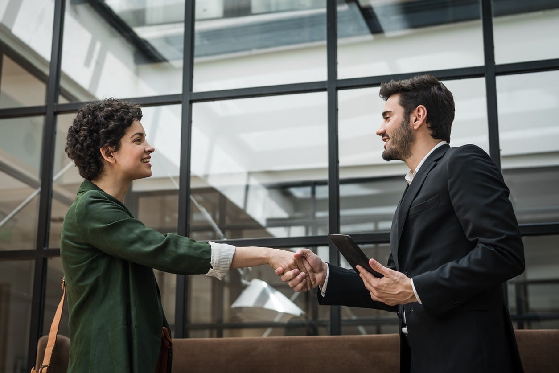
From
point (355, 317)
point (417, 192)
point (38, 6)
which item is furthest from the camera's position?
point (38, 6)

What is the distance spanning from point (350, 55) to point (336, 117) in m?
0.48

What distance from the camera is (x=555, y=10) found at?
428cm

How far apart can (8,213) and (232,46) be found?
2041 mm

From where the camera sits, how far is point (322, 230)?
170 inches

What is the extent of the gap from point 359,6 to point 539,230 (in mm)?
1954

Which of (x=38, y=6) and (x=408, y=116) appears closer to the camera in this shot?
(x=408, y=116)

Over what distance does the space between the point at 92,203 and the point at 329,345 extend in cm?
165

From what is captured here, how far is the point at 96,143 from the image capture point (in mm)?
2922

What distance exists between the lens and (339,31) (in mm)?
4621

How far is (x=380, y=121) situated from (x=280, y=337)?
1571mm

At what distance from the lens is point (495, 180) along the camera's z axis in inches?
93.4

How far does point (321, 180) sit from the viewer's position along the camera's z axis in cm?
441

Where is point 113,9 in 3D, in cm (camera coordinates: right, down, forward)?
(-128, -136, 509)

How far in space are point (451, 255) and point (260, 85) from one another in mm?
2580

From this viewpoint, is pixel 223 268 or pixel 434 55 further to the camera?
pixel 434 55

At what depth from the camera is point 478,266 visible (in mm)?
2230

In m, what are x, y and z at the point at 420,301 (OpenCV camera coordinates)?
(0.49, 0.40, 2.32)

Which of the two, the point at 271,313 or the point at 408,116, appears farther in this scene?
the point at 271,313

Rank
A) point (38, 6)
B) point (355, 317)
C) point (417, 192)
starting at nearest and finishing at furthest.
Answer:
point (417, 192), point (355, 317), point (38, 6)

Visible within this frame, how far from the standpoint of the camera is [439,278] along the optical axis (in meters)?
2.28

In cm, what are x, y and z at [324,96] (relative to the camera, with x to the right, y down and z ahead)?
(31, -61, 452)

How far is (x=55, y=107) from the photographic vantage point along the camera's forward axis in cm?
488
